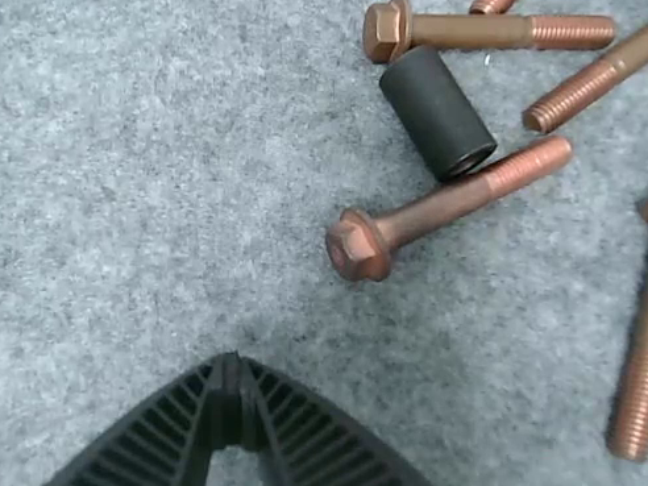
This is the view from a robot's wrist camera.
### So how long's the sleeve at pixel (439, 108), in meters? Number only.
0.036

